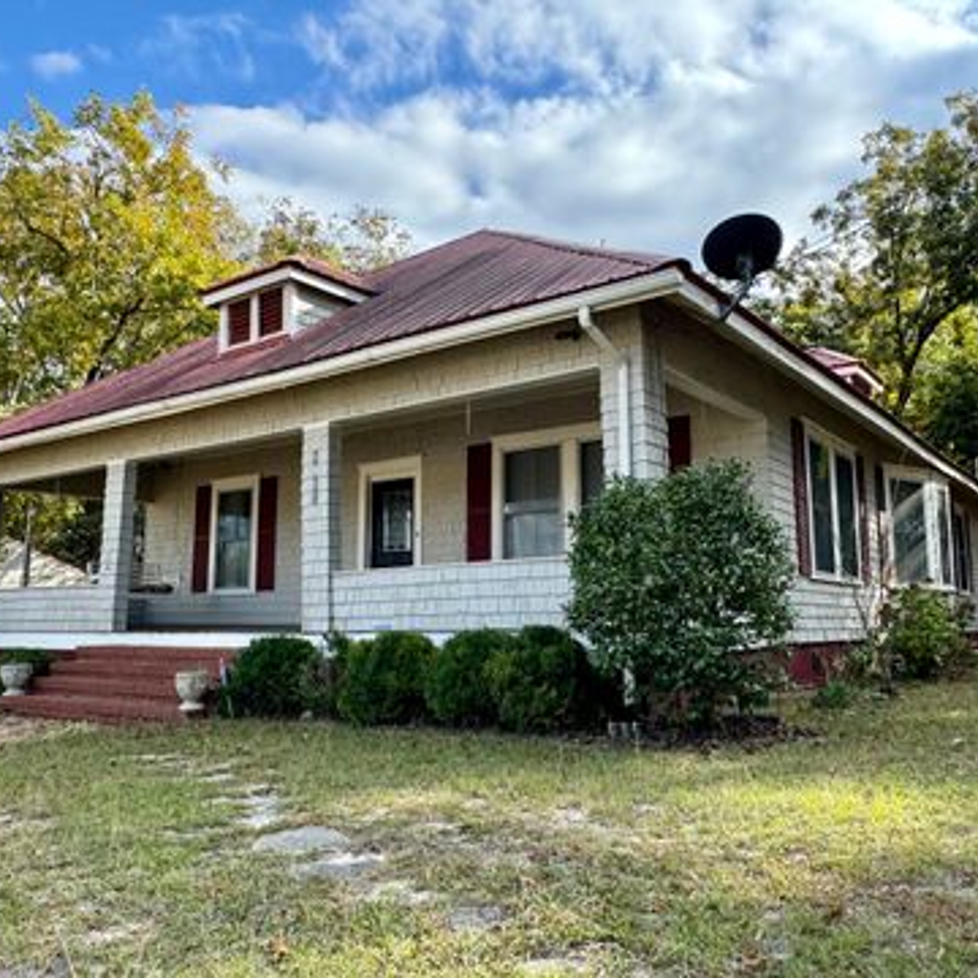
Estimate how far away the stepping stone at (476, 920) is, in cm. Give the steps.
Endpoints: (447, 918), (506, 918)
Physical span ≈ 17.8 cm
Span in the image = 506 − 447 = 59 px
Focal length ≈ 890 px
Depth = focal length × physical span ÷ span in the image = 890 × 17.8 ÷ 59 = 268.5 cm
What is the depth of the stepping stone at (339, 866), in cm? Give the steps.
Endpoints: (294, 870), (385, 861)
Physical span ≈ 33.8 cm
Span in the image = √((385 − 294)² + (870 − 861)²) = 91 px
Depth = focal length × physical span ÷ span in the image = 890 × 33.8 ÷ 91 = 330.6 cm
